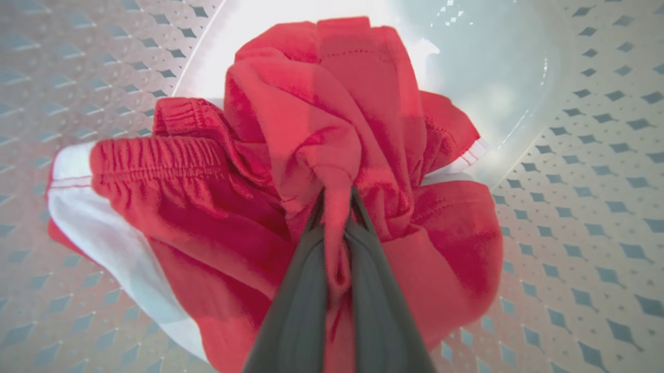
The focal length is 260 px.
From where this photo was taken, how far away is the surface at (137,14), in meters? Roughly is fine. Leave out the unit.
0.09
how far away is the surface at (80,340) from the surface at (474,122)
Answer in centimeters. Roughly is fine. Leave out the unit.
23
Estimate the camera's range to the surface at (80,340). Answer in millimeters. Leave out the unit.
101
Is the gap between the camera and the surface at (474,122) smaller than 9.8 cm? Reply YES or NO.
NO
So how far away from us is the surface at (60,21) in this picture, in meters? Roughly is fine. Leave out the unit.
0.07
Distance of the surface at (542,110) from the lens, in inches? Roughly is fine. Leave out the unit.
6
